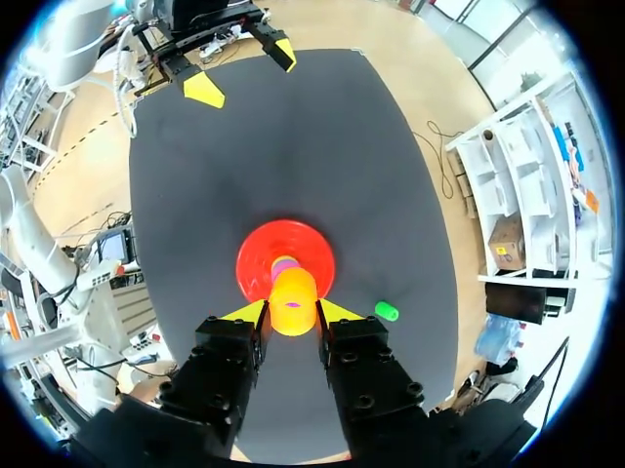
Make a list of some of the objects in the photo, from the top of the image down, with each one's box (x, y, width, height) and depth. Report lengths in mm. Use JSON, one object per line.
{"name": "cardboard box", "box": [447, 151, 19, 25], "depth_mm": 1200}
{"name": "cardboard box", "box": [456, 175, 17, 23], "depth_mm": 1172}
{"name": "cardboard box", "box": [465, 196, 13, 23], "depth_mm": 1151}
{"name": "red plate", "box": [236, 219, 99, 83], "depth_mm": 342}
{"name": "green cylinder", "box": [375, 301, 24, 21], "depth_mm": 340}

